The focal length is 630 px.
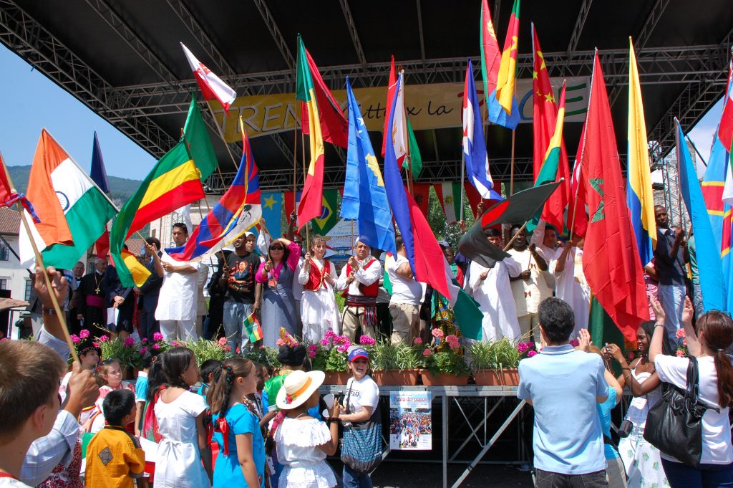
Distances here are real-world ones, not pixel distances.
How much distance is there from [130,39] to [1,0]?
2.21 m

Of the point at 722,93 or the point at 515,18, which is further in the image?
the point at 722,93

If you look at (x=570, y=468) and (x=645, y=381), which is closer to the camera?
(x=570, y=468)

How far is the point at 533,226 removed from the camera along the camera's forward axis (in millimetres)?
8078

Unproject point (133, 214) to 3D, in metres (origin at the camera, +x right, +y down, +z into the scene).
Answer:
(-2.45, -0.31, 6.62)

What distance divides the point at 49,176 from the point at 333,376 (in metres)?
3.37

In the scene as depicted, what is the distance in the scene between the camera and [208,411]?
13.0 ft

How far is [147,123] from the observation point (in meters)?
15.0

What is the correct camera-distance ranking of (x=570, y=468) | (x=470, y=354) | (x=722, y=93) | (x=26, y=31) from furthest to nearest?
(x=722, y=93) → (x=26, y=31) → (x=470, y=354) → (x=570, y=468)

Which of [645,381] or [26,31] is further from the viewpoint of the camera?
[26,31]

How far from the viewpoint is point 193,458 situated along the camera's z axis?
3906mm

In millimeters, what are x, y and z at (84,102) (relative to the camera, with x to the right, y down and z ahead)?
(-5924, -2958, 13188)

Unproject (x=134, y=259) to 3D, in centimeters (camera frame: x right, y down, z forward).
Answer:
(-253, 17, 686)

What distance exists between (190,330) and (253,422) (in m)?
3.94

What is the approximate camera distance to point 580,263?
23.8 feet

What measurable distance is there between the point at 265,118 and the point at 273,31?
187 centimetres

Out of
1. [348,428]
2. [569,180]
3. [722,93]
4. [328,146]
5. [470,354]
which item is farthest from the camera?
[328,146]

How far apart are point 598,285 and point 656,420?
6.75 feet

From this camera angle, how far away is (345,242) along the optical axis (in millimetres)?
17750

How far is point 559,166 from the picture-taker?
7.66 meters

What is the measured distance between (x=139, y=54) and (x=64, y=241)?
24.9ft

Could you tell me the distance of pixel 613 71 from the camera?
12336 mm

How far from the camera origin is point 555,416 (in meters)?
3.19
